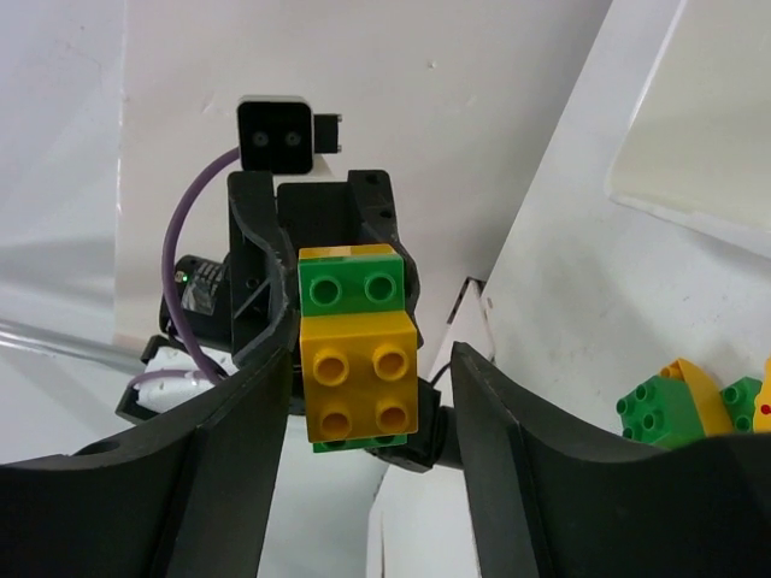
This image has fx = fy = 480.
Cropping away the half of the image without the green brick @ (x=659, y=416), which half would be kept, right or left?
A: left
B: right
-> B: right
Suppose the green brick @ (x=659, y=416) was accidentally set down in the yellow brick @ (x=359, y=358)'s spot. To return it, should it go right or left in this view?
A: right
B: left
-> A: right
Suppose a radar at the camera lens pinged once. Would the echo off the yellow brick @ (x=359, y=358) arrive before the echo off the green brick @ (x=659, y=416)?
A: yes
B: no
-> A: yes
